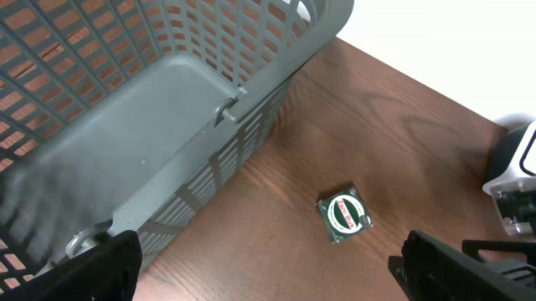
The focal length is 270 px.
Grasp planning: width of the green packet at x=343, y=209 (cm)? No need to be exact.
Best guess: 7 cm.
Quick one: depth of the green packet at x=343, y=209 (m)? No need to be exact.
It's roughly 0.40 m from the lens.
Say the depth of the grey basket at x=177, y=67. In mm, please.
488 mm, roughly.
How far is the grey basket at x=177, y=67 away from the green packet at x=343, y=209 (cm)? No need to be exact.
Best guess: 37 cm.
